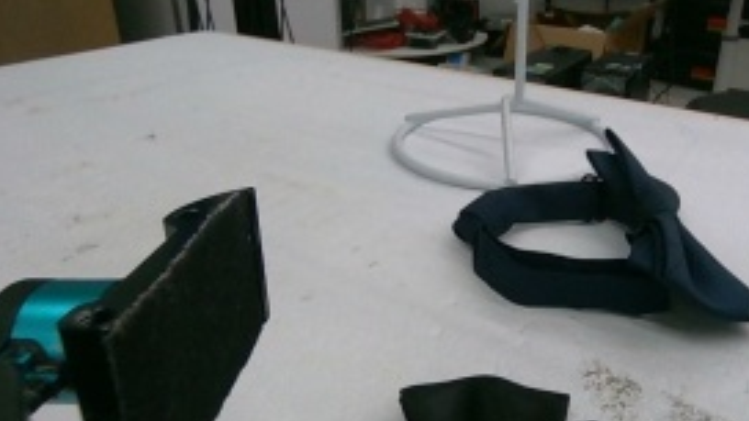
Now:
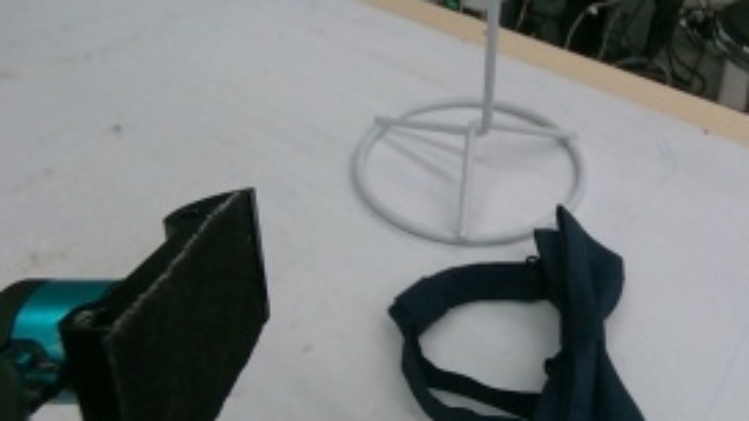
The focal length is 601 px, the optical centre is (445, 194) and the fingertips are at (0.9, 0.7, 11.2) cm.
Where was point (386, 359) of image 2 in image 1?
[457, 266]
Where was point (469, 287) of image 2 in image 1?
[530, 205]
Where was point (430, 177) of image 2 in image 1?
[469, 153]
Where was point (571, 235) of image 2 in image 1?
[626, 153]
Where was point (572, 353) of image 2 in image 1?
[654, 219]
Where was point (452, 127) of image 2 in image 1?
[487, 107]
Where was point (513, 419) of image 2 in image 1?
[607, 278]
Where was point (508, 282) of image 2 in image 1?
[567, 200]
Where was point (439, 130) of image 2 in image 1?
[474, 113]
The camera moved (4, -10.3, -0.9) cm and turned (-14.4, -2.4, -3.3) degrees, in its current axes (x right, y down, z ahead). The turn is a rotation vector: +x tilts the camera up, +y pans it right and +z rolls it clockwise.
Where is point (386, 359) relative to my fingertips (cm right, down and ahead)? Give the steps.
Same point in image 1: (457, 266)
Lens distortion: small
Corrected for the turn = (457, 266) rotated by (14.4, 2.4, 3.3) degrees = (483, 116)
Shift in y = 116 − 359 = -243 px
Pixels from centre = 116 − 194 = -78 px
Depth = (focal length × move down − pixels from centre × move ahead) ÷ shift = (601 × (-10.3) − (-78) × (-0.9)) ÷ (-243) = (-6190.3 − 70.2) ÷ (-243) = -6260.5 ÷ (-243) = 25.8 cm
Right of the camera = (x − centre x) × depth ÷ focal length = (386 − 445) × 25.8 ÷ 601 = -2.5 cm
Down from the camera = (y − centre y) × depth ÷ focal length = (359 − 194) × 25.8 ÷ 601 = 7.1 cm
From the fingertips = (right, down, depth) − fingertips = (-2.5, 7.1, 25.8) − (0.9, 0.7, 11.2) = (-3.4, 6.4, 14.6) cm
Between the fingers? no
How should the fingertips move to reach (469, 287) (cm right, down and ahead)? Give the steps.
Same point in image 1: (530, 205)
Lens distortion: small
Corrected for the turn = (530, 205) rotated by (14.4, 2.4, 3.3) degrees = (562, 57)
Shift in y = 57 − 287 = -230 px
Pixels from centre = 57 − 194 = -137 px
Depth = (focal length × move down − pixels from centre × move ahead) ÷ shift = (601 × (-10.3) − (-137) × (-0.9)) ÷ (-230) = (-6190.3 − 123.3) ÷ (-230) = -6313.6 ÷ (-230) = 27.5 cm
Right of the camera = (x − centre x) × depth ÷ focal length = (469 − 445) × 27.5 ÷ 601 = 1.1 cm
Down from the camera = (y − centre y) × depth ÷ focal length = (287 − 194) × 27.5 ÷ 601 = 4.3 cm
From the fingertips = (right, down, depth) − fingertips = (1.1, 4.3, 27.5) − (0.9, 0.7, 11.2) = (0.2, 3.6, 16.3) cm
Between the fingers? no
